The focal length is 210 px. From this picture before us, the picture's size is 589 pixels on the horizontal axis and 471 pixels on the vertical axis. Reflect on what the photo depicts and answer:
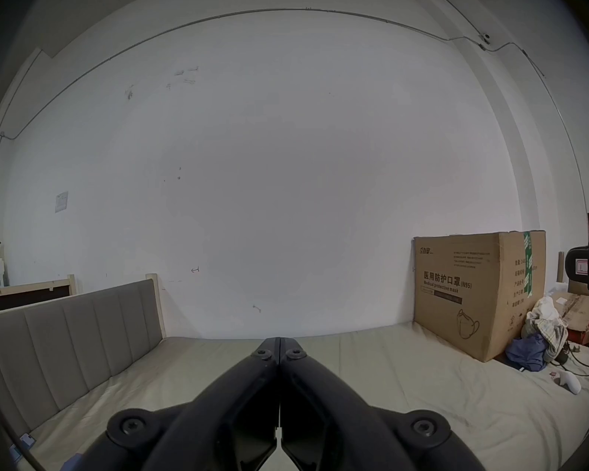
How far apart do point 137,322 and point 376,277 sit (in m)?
1.282

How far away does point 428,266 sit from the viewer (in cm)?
98.3

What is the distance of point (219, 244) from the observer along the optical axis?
1082mm

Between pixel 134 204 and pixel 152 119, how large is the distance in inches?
24.35

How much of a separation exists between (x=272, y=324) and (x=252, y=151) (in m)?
0.970

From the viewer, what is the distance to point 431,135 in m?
1.182

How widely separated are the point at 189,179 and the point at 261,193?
441 mm

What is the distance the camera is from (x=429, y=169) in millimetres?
1165

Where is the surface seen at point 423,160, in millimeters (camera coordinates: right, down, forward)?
(847, -497, 1167)

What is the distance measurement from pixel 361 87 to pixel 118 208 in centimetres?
181.8

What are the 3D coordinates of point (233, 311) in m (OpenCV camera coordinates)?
(-0.331, 0.415, 1.063)

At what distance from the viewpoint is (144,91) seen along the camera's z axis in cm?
111.9

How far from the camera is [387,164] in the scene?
115.1 centimetres

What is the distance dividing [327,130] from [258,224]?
68.8 cm

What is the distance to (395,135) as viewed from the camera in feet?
3.827

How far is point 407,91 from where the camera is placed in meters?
1.196

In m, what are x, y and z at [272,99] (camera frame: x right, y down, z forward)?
(-0.122, -0.855, 1.147)

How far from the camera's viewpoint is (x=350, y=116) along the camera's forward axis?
1.161 meters
